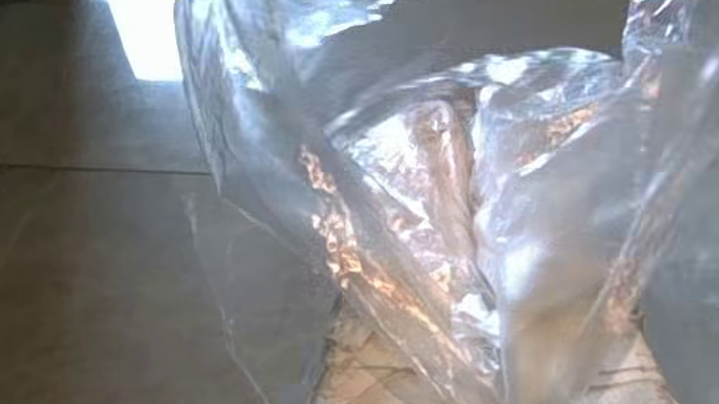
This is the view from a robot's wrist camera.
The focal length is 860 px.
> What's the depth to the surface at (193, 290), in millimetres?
981 millimetres
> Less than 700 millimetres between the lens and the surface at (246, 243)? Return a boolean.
False
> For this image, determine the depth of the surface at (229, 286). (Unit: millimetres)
982 millimetres
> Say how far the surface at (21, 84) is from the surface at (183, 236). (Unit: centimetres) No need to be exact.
42 centimetres
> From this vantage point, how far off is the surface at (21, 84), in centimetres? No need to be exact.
127 centimetres
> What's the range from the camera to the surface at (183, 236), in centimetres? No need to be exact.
104 centimetres
